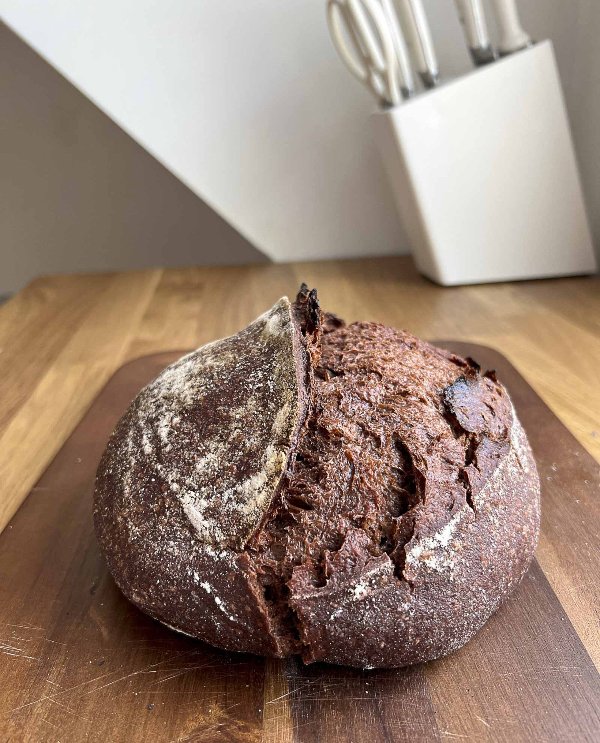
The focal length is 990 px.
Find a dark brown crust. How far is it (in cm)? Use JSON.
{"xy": [368, 533], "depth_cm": 47.6}
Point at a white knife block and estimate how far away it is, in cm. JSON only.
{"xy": [489, 174], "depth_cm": 89.7}
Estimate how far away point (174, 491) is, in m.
0.491
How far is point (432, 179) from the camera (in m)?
0.890
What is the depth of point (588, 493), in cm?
58.5
